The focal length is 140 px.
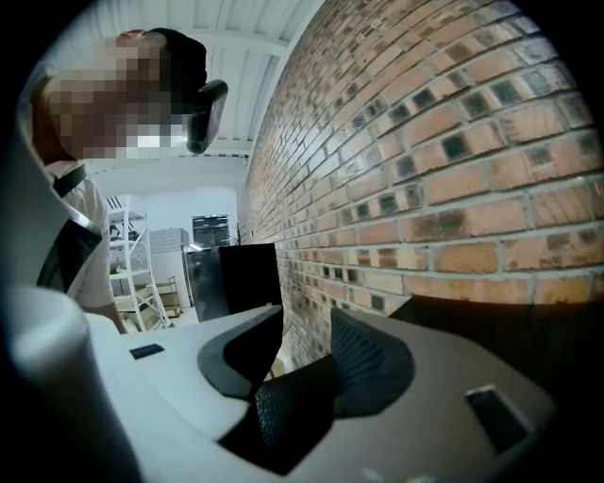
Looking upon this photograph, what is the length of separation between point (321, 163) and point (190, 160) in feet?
9.174

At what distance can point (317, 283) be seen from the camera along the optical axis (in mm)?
594

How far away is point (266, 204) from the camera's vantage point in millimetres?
1237

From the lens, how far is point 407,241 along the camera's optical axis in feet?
0.842

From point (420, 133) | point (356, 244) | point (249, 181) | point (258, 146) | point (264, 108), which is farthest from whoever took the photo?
point (249, 181)

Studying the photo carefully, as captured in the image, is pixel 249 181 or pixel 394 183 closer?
pixel 394 183

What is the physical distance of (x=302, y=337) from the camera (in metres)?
0.819

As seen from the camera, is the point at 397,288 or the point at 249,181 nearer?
the point at 397,288

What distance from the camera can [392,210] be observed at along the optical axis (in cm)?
28.1

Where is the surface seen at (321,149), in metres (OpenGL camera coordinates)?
(0.066, 0.322, -0.471)

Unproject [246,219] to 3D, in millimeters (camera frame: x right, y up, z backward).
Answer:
(-1137, 362, -2734)

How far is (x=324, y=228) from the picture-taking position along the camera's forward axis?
517 millimetres

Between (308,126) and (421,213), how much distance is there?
0.566 metres

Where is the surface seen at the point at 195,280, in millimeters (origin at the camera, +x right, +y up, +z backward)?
(-591, -239, -656)

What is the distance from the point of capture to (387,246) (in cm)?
30.0

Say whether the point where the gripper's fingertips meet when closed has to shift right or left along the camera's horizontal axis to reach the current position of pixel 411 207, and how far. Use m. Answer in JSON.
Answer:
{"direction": "right", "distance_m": 0.224}

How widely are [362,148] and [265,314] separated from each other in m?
0.409

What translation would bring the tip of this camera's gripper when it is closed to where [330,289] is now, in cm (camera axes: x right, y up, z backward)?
(11.1, -14.3, -40.6)

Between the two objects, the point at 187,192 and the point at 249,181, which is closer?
the point at 249,181

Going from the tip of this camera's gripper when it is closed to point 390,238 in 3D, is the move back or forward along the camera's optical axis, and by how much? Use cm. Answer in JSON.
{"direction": "forward", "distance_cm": 18.5}

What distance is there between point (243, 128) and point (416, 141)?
2.365m

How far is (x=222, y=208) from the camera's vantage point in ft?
10.041

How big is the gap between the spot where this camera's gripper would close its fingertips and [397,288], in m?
0.289

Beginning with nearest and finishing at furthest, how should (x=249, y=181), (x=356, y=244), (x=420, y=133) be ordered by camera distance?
1. (x=420, y=133)
2. (x=356, y=244)
3. (x=249, y=181)

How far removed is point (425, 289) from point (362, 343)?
267mm

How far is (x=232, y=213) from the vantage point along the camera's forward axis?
3.175 metres

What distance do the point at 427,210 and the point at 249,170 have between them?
7.908 feet
